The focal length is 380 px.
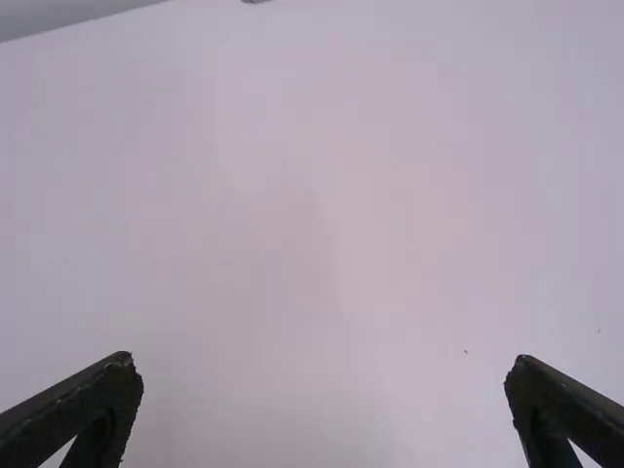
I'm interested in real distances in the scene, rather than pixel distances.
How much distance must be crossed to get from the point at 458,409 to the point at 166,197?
0.609ft

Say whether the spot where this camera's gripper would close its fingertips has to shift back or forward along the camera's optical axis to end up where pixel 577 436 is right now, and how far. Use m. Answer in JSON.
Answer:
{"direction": "back", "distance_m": 0.025}

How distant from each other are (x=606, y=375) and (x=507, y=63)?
0.225 meters

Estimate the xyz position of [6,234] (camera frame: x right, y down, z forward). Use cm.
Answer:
(-16.3, -0.2, 19.5)

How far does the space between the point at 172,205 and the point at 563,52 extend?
0.317 metres

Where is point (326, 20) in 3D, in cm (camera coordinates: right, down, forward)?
(0.4, -16.9, 29.4)

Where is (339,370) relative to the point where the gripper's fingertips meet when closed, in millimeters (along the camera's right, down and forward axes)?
(9, 28, 84)

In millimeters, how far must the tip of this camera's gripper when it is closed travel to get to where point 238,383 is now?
92

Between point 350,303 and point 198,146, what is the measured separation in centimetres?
13.1

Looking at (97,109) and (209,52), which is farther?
(209,52)

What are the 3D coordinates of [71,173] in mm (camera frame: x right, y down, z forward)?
(-142, -37, 215)

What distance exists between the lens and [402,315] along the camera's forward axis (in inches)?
7.60

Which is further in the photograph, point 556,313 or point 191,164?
point 191,164

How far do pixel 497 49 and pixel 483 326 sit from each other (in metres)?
0.224

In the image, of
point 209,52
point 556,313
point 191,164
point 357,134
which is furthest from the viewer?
point 209,52

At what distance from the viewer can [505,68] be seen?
0.285 meters

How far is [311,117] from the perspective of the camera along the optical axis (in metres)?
0.248

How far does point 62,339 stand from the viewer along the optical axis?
17.5 cm

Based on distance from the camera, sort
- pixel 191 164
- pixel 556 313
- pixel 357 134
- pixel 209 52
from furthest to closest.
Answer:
1. pixel 209 52
2. pixel 357 134
3. pixel 191 164
4. pixel 556 313

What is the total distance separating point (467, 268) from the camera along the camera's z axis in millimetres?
208

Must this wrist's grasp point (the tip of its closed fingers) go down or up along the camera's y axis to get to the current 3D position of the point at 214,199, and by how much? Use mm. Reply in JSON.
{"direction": "up", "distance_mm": 56}

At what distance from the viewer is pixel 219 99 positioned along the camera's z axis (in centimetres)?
24.8

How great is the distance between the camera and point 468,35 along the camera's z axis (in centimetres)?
30.0

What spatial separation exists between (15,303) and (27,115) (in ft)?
0.402

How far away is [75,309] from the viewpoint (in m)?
0.181

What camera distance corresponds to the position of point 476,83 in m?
0.275

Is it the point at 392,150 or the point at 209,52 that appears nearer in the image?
the point at 392,150
